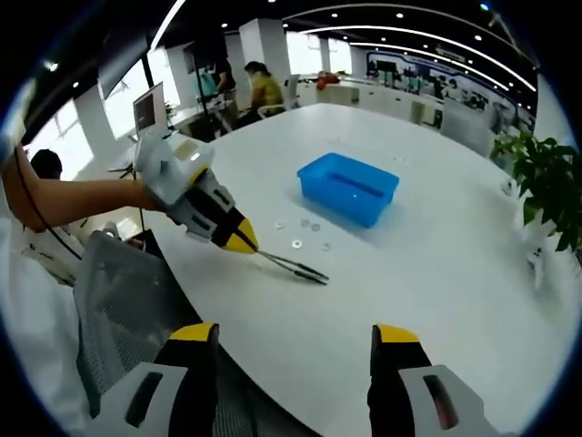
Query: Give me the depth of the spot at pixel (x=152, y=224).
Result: Maybe 38.4 cm.
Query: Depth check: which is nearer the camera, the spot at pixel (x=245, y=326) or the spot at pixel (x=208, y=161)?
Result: The spot at pixel (x=208, y=161) sits closer.
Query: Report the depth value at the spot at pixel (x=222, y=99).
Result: Somewhere near 184.7 cm.
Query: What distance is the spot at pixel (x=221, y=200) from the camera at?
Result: The camera is 23.2 cm from the spot at pixel (x=221, y=200).
